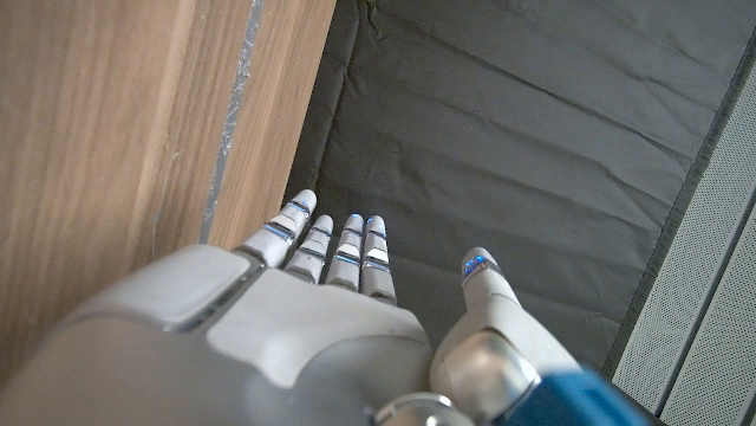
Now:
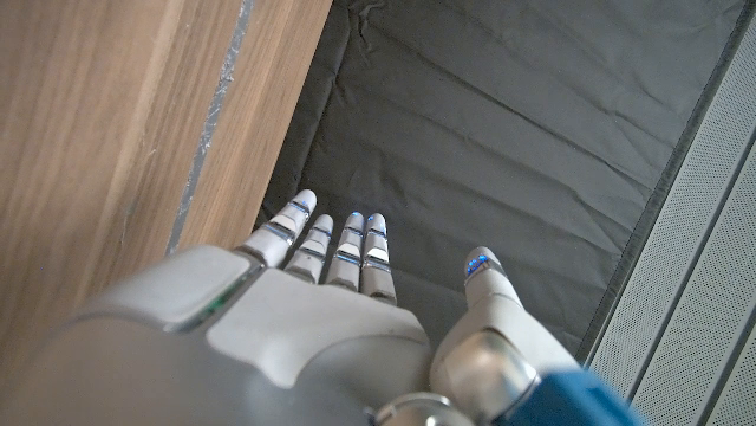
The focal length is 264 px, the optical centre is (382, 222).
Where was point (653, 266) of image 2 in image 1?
[690, 242]
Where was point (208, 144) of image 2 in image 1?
[229, 145]
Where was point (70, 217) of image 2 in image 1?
[100, 227]
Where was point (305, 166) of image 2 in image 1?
[322, 163]
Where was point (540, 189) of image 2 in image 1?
[568, 168]
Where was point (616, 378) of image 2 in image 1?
[652, 366]
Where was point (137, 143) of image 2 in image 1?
[161, 146]
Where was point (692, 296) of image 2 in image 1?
[737, 271]
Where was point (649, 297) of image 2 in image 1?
[687, 275]
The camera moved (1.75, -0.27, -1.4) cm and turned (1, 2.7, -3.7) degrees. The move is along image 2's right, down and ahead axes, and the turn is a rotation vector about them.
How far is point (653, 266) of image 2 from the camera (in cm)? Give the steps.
Match in image 1: (690, 242)
Lens distortion: small
With the camera's turn undone = (690, 242) rotated by (-1, -2.7, 3.7) degrees = (661, 264)
Parallax in x = 661 - 653 = 8 px, too small to triangulate
Depth by eye ≈ 117.3 cm
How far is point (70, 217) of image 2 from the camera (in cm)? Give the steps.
Match in image 1: (100, 227)
Lens distortion: small
With the camera's turn undone = (100, 227) rotated by (-1, -2.7, 3.7) degrees = (72, 212)
Parallax in y = 212 - 217 = -5 px, too small to triangulate
Depth by eye ≈ 15.0 cm
